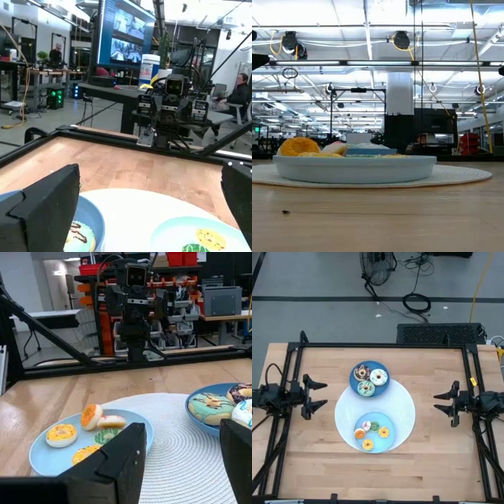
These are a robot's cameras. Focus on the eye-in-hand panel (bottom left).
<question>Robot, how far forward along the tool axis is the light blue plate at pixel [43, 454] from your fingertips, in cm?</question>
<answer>20.3 cm.</answer>
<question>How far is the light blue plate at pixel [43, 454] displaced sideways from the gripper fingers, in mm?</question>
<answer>Left: 185 mm.</answer>
